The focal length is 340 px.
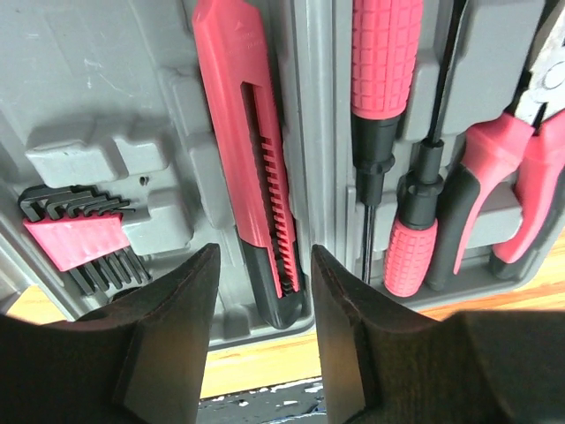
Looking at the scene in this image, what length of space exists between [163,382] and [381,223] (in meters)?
0.12

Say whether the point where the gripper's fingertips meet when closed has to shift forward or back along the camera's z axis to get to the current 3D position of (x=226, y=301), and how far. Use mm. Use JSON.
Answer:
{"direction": "forward", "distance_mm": 58}

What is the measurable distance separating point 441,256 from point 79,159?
167 millimetres

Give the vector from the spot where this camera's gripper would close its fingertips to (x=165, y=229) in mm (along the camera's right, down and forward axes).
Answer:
(-43, -11, -2)

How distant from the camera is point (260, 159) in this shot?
132 mm

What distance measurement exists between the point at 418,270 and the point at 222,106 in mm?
127

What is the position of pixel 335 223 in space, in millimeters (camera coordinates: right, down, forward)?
(25, 6, 151)

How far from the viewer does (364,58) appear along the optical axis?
10.8 centimetres

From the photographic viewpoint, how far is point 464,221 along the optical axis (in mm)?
159

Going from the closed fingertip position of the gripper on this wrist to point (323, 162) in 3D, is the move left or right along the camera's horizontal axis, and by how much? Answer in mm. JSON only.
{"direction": "right", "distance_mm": 23}

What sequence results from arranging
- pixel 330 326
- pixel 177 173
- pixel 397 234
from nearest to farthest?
pixel 330 326, pixel 177 173, pixel 397 234

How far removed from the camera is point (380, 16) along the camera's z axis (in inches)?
3.95

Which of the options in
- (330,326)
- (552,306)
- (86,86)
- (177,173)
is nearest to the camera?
(330,326)

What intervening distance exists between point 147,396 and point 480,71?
0.459 ft

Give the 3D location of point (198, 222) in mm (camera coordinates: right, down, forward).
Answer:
(-39, 6, 163)

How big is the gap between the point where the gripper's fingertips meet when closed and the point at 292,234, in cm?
1.7

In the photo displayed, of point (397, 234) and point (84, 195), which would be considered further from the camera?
point (397, 234)

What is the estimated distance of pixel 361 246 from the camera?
0.555ft

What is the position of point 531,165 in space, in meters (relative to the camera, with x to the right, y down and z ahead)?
(0.109, -0.019, 0.147)

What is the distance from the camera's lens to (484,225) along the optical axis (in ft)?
0.55

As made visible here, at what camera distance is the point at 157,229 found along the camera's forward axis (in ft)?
0.48

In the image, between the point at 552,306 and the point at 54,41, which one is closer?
the point at 54,41

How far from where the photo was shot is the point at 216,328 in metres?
0.20

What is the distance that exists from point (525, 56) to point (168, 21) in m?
0.12

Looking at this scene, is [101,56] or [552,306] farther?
[552,306]

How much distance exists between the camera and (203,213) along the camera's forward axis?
160mm

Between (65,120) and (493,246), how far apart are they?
0.702ft
